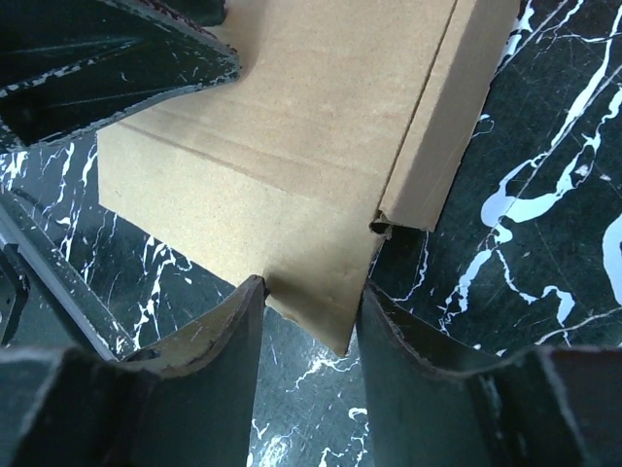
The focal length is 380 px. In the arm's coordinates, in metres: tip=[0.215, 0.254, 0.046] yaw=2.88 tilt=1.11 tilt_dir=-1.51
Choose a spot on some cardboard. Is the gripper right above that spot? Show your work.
Cardboard: at (264, 174)
Going straight down, the gripper lands at: (310, 287)
Gap right in the picture ≈ -0.006 m
Gap up in the picture ≈ 0.041 m
Picture right, in the arm's axes = (cos(yaw), sin(yaw)) = (cos(2.88), sin(2.88)) = (-0.966, 0.259)
Picture up, in the arm's axes = (-sin(yaw), cos(yaw)) = (-0.259, -0.966)
Move = gap right · picture right + gap up · picture up = -0.006 · (-0.966, 0.259) + 0.041 · (-0.259, -0.966) = (-0.005, -0.041) m
New position = tip + move = (0.215, 0.254) + (-0.005, -0.041) = (0.210, 0.213) m
Length of the move = √((-0.005)² + (-0.041)²) = 0.041 m
Lined up (within 0.02 m)? 0.041 ≥ 0.02, so no
